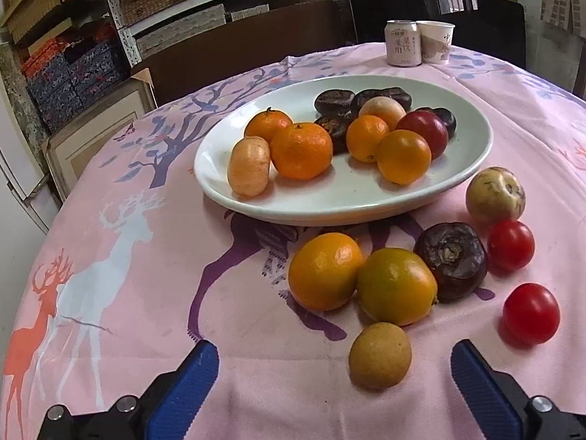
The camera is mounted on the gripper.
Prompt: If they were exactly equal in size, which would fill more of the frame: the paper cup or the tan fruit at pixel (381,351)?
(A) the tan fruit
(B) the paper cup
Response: (A)

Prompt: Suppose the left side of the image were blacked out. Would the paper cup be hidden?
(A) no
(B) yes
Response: (A)

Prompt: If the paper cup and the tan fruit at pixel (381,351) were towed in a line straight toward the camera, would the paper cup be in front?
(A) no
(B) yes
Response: (A)

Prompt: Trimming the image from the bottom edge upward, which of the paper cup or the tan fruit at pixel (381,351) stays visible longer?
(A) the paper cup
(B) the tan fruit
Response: (A)

